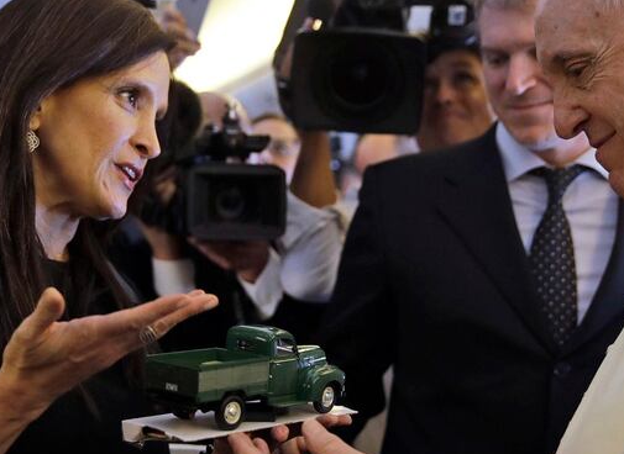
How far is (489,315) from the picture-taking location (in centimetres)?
264

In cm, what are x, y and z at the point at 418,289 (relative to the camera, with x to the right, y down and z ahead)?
(27, 16, 274)

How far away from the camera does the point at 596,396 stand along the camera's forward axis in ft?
5.81

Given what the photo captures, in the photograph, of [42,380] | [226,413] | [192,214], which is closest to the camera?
[42,380]

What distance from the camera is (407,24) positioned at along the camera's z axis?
3308 mm

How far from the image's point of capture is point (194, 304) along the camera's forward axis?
139 centimetres

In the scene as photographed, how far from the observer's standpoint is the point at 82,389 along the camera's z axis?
1.84 m

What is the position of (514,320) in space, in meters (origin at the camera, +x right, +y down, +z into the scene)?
(0.50, 0.23, 2.62)

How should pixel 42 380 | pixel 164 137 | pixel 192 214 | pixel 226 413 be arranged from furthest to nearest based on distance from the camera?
pixel 192 214 → pixel 164 137 → pixel 226 413 → pixel 42 380

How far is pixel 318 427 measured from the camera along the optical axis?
1769mm

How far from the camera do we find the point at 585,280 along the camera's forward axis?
2664 mm

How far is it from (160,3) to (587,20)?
1.88 metres

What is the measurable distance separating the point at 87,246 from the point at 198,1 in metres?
1.27

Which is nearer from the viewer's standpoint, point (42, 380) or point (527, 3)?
point (42, 380)

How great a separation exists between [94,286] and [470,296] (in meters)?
0.95

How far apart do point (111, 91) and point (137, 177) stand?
17 cm

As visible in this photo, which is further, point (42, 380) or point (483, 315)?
point (483, 315)

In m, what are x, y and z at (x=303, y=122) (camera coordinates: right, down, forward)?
(-0.03, -0.31, 3.19)

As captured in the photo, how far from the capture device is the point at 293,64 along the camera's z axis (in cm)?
318

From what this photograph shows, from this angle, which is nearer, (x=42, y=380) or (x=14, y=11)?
(x=42, y=380)

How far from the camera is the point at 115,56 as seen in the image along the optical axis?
1987 millimetres

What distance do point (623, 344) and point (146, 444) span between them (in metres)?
0.89

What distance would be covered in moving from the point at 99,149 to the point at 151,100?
0.16 metres
